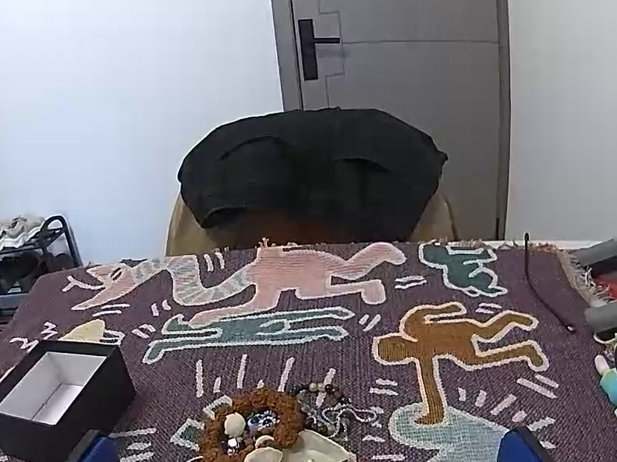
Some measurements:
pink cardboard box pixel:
no pink cardboard box in view
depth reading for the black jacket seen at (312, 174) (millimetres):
844
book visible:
no
